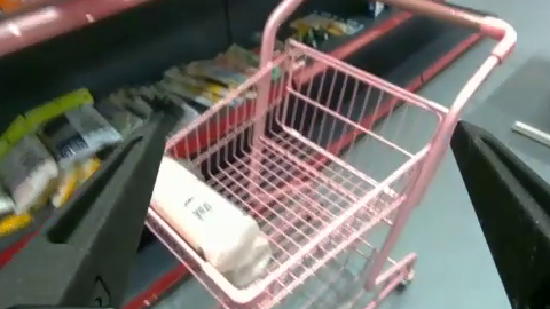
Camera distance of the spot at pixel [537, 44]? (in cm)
About 227.4cm.
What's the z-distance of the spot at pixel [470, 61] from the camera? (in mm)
Approximately 2230mm.
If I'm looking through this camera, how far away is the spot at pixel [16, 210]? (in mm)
Close to 833mm.
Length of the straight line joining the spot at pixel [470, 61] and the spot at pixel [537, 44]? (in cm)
roughly 46.1cm
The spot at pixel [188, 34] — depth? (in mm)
The spot at pixel [188, 34] sits about 1186mm away.
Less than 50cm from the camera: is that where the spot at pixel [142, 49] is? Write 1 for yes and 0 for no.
0
